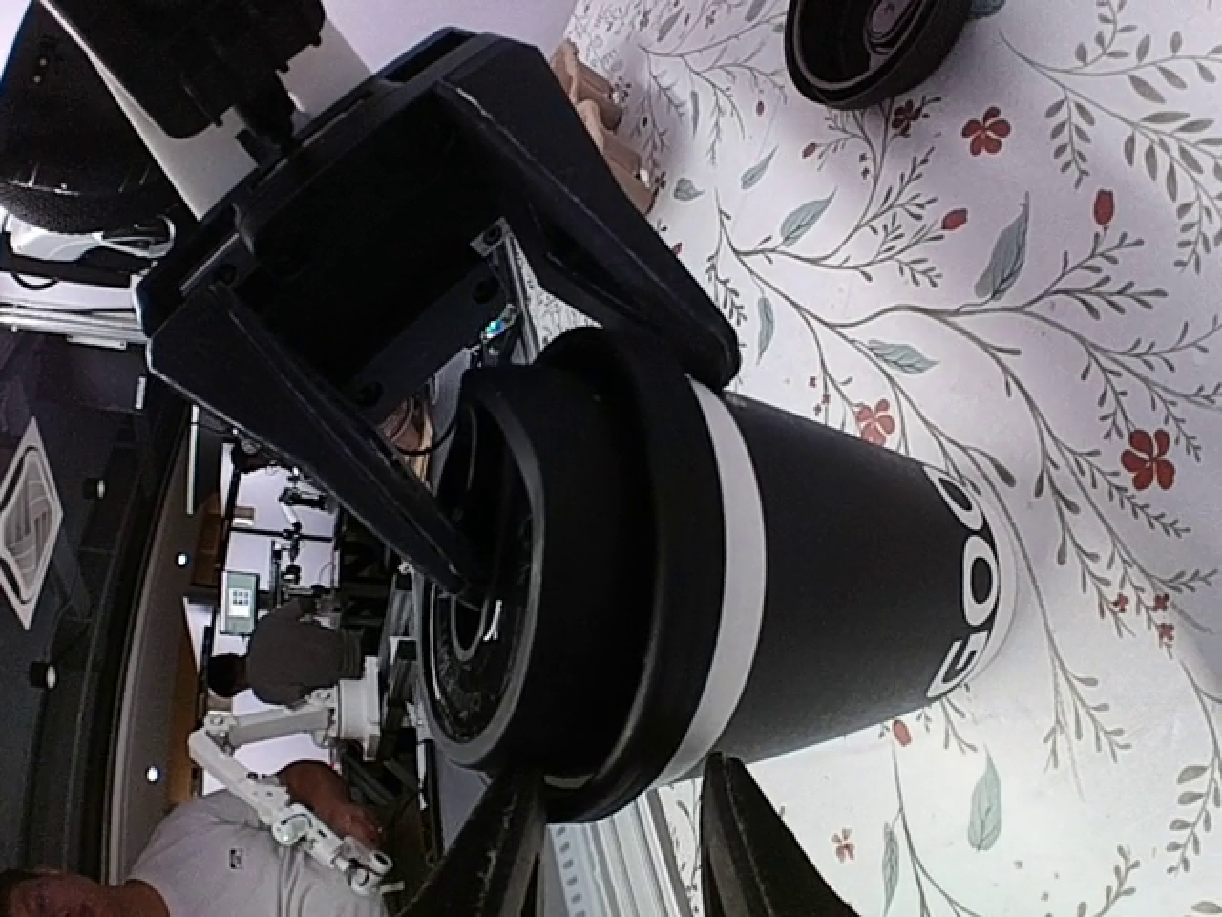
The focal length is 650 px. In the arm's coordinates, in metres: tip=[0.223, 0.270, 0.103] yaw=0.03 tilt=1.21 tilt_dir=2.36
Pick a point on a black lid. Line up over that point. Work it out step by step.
Black lid: pixel (854, 52)
Where the gripper would land: (980, 708)
Gap right in the image ≈ 0.010 m, ignoring height (the point only appears left of the landing spot because of the viewpoint)
Gap up in the image ≈ 0.219 m
Image right, in the arm's axes = (cos(yaw), sin(yaw)) = (cos(0.03), sin(0.03)) = (1.000, 0.030)
Image up, in the arm's axes = (-sin(yaw), cos(yaw)) = (-0.030, 1.000)
Move = gap right * image right + gap up * image up = 0.010 * (1.000, 0.030) + 0.219 * (-0.030, 1.000) = (0.003, 0.219) m
Target = tip + move = (0.223, 0.270) + (0.003, 0.219) = (0.226, 0.489) m
Distance to move = sqrt(0.003^2 + 0.219^2) = 0.219 m
Lined up already (within 0.02 m)? 0.219 >= 0.02, so no
